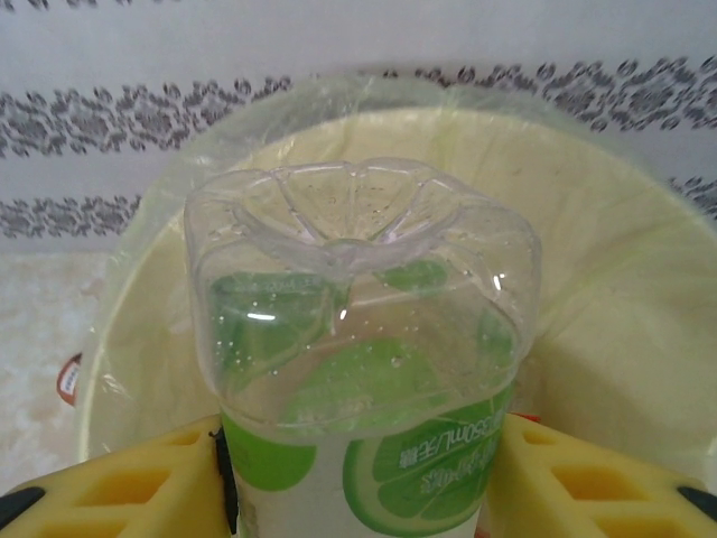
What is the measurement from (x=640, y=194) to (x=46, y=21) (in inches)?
15.60

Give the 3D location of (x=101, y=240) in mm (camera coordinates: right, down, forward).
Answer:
(-325, -42, 553)

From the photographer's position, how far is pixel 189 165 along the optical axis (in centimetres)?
21.2

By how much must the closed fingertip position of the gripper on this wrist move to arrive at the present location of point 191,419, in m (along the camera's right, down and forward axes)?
(-0.089, 0.042, 0.138)

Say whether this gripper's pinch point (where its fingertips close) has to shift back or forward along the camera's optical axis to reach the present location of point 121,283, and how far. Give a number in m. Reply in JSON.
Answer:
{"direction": "forward", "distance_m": 0.094}

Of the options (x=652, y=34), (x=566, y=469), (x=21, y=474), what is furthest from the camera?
(x=21, y=474)

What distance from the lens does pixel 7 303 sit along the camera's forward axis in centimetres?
54.5

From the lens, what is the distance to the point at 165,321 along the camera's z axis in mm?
200

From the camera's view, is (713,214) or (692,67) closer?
(692,67)

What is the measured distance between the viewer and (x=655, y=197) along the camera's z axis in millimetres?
193

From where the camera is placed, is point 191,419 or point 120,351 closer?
point 120,351

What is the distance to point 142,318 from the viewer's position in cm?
19.0

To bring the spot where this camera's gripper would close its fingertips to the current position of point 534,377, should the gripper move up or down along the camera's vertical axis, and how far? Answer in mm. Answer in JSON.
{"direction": "down", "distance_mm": 42}

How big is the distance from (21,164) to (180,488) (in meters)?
0.508

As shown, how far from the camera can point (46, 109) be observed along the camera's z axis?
0.379 m

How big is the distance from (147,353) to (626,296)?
9.23 inches

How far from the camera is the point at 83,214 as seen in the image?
50.6 cm

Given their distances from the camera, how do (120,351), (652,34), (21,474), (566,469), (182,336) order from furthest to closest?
(21,474), (652,34), (182,336), (120,351), (566,469)

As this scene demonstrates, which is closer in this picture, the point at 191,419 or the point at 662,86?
the point at 191,419

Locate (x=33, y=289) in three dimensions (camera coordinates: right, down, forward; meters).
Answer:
(-0.413, 0.020, 0.552)

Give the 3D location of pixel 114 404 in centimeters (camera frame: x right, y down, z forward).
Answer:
(-9.5, 5.1, 17.1)

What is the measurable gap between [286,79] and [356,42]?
0.212ft

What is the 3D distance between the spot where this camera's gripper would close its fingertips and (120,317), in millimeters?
134

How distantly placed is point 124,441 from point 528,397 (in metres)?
0.268

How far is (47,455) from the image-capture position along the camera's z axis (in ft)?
1.475

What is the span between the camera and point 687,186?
0.438m

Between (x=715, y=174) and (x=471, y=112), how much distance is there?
0.350 m
